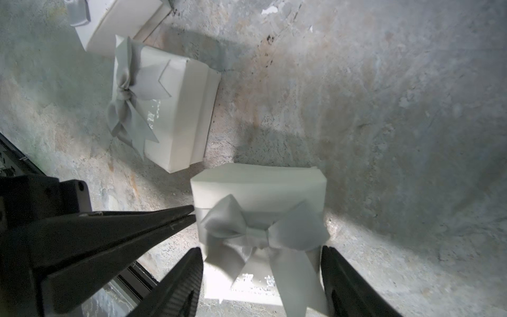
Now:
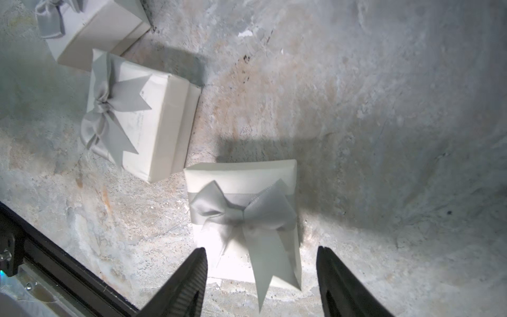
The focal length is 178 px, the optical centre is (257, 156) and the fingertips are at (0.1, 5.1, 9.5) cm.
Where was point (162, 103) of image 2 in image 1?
[180, 91]
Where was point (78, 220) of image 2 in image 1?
[111, 201]
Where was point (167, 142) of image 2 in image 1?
[186, 132]
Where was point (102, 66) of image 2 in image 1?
[124, 53]
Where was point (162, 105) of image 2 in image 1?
[180, 93]
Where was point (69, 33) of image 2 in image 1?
[94, 19]
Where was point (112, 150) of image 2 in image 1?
[135, 138]
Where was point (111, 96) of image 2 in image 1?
[132, 83]
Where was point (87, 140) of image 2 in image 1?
[112, 128]
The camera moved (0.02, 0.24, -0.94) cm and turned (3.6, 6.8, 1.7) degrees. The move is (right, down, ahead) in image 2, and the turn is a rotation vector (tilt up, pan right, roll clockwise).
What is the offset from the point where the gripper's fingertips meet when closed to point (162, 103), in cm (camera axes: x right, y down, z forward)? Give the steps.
In image 1: (180, 91)
Lens distortion: small
Without the rotation = (180, 91) rotated by (-3.6, -6.8, -1.7) degrees = (154, 103)
Disparity in x = 154 - 162 = -8 px, too small to triangulate
Depth ≈ 11.9 cm
Right of the camera ≈ -6.4 cm
Down from the camera ≈ -3.3 cm
Offset = (right, down, depth) - fingertips = (-6.4, -3.3, 11.9) - (0.1, 5.1, 9.5) = (-6.5, -8.4, 2.4) cm
Would closing now pinch that exact spot? no
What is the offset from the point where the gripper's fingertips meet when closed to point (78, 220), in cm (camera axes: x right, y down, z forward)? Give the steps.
In image 1: (111, 201)
Lens distortion: small
Without the rotation = (111, 201) rotated by (-3.6, -6.8, -1.7) degrees = (70, 224)
Disparity in x = 70 - 78 = -8 px, too small to triangulate
Depth ≈ 21.1 cm
Right of the camera ≈ -21.4 cm
Down from the camera ≈ 7.1 cm
Offset = (right, down, depth) - fingertips = (-21.4, 7.1, 21.1) - (0.1, 5.1, 9.5) = (-21.5, 2.0, 11.6) cm
Would closing now pinch that exact spot? no
